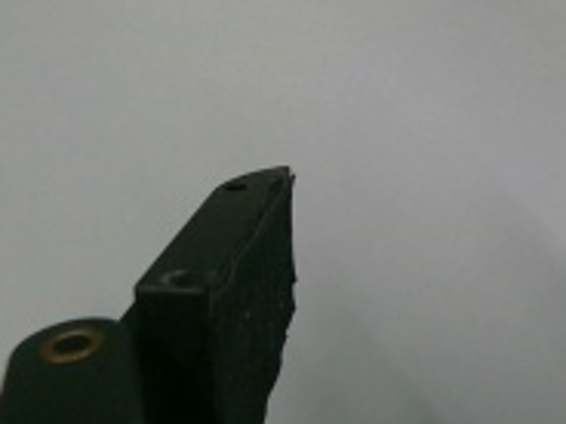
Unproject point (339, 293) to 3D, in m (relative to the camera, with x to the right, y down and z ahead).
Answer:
(0.014, 0.019, 0.159)

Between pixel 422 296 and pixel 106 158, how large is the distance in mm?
89

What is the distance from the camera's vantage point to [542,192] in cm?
17.5

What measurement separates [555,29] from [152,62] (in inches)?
5.24

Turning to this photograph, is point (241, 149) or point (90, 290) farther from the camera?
point (241, 149)

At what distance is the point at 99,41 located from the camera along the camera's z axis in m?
0.210

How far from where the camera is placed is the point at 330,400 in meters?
0.145

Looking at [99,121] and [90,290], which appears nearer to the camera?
[90,290]

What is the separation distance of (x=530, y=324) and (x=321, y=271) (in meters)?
0.051

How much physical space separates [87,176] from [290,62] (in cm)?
6.7

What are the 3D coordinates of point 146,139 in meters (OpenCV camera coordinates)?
(-0.035, -0.020, 0.187)

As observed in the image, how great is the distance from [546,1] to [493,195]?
0.313 ft

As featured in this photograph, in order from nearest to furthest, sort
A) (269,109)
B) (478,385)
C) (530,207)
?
1. (478,385)
2. (530,207)
3. (269,109)

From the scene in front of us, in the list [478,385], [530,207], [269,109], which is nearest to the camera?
[478,385]

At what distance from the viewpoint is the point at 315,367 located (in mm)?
149

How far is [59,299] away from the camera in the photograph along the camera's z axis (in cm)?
16.0

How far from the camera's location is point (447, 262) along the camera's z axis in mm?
163

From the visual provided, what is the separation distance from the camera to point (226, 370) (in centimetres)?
7.4

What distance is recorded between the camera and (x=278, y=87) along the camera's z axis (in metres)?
0.199

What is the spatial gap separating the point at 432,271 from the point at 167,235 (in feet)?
0.212

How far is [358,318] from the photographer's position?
0.509 ft

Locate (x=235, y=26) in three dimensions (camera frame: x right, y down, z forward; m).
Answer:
(-0.015, -0.059, 0.214)

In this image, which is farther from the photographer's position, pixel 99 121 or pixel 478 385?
pixel 99 121
